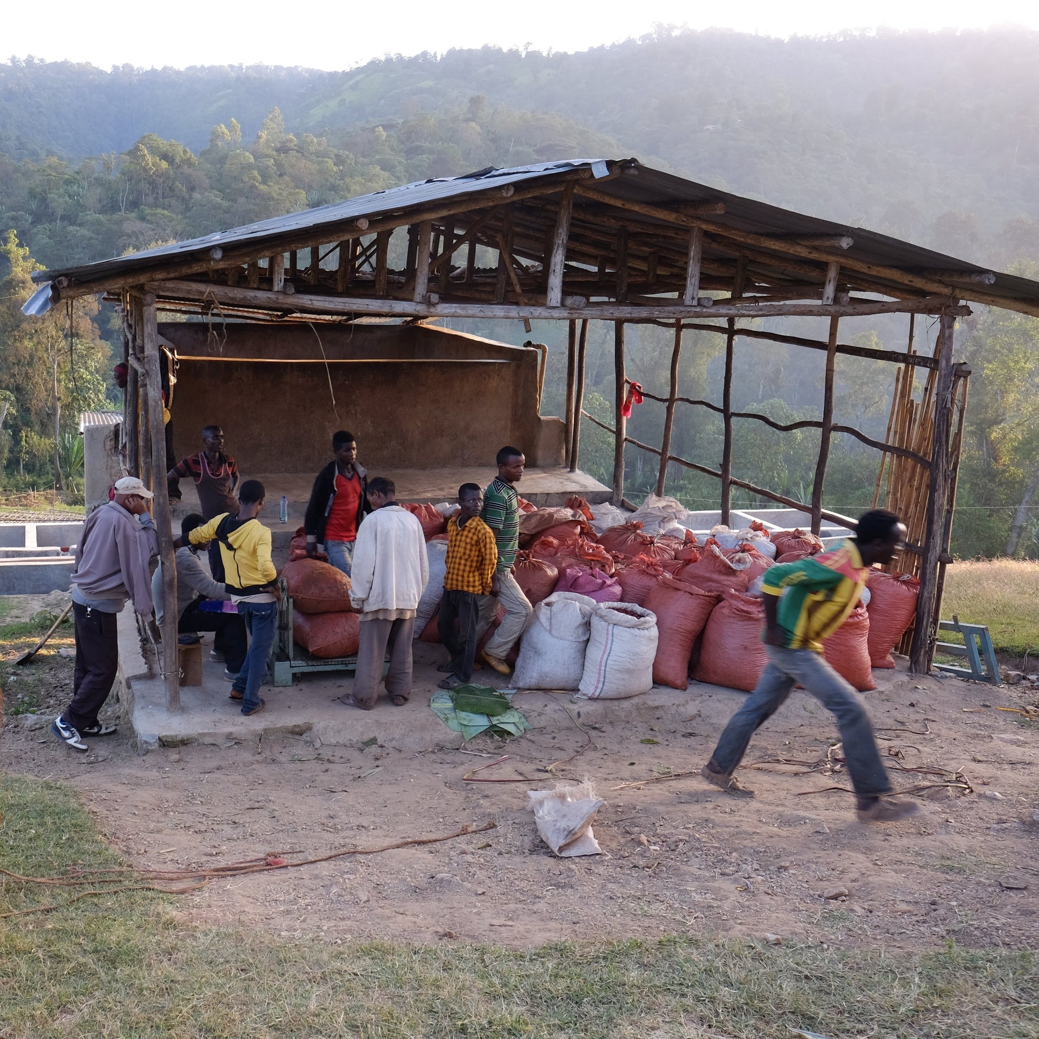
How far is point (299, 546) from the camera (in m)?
6.83
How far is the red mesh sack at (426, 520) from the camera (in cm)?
757.8
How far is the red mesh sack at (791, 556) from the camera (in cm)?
761.3
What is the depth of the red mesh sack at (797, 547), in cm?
782.0
